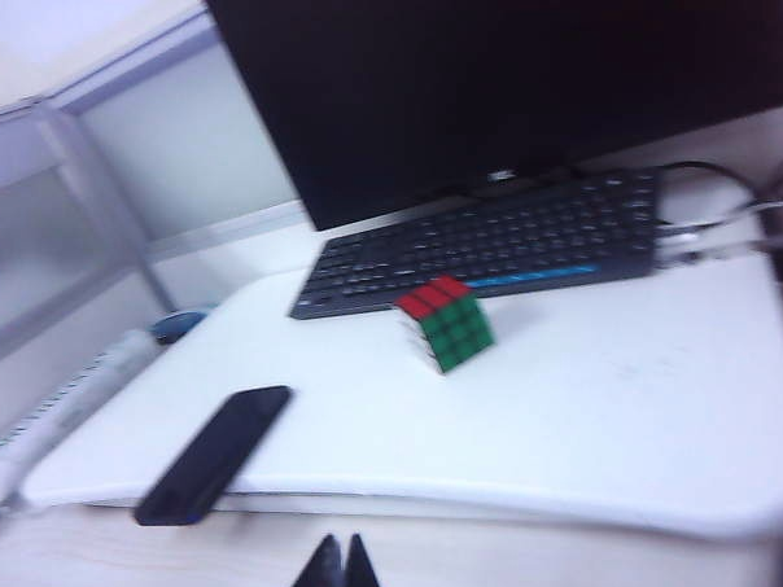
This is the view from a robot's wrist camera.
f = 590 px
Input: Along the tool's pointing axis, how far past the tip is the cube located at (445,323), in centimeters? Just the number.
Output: 35.1
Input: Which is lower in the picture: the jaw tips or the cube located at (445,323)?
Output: the jaw tips
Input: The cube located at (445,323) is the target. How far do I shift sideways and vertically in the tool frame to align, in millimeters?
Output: right 38 and down 185
